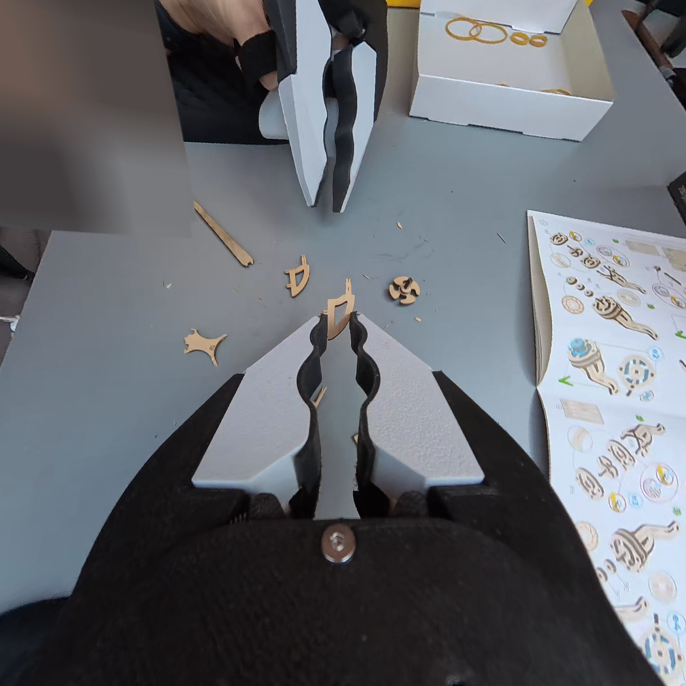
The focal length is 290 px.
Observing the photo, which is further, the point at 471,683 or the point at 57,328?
the point at 57,328

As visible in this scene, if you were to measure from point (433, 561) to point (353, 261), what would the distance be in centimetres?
19.6

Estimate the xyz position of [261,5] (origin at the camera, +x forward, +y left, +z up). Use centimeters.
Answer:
(17.1, 4.9, 20.1)

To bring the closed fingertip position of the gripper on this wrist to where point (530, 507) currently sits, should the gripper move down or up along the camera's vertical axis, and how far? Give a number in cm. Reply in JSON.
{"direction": "down", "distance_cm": 4.7}

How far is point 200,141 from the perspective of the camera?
0.817 ft

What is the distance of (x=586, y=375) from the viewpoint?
18.3 cm

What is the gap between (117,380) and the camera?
17.8 centimetres

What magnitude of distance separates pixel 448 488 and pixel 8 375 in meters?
0.253

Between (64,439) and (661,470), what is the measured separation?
1.136 ft

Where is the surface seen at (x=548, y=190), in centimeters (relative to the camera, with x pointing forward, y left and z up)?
(25.2, -18.0, 13.3)

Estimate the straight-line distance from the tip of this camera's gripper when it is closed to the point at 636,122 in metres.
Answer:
0.387

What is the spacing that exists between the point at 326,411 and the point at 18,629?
0.532 ft

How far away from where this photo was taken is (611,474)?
0.547ft

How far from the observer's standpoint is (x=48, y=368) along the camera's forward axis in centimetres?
17.8

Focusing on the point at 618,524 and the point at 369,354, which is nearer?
the point at 369,354

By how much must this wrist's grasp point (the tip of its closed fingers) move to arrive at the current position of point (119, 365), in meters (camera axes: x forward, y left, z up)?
(0.028, 0.139, -0.027)

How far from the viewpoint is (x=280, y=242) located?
220 mm

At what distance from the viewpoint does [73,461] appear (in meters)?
0.161

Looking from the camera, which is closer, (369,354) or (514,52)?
(369,354)

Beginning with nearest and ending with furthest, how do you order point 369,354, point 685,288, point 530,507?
point 530,507, point 369,354, point 685,288

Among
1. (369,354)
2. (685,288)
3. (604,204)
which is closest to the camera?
(369,354)

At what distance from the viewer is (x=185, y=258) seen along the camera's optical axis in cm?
21.0

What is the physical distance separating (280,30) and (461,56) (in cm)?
27.6

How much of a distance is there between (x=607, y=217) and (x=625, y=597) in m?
0.268

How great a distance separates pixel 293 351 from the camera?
0.106 metres

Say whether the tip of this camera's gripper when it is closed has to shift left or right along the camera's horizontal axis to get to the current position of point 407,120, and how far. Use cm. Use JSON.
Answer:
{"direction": "right", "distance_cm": 6.3}

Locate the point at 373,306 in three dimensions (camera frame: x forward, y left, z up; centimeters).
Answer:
(20.5, -2.1, 2.6)
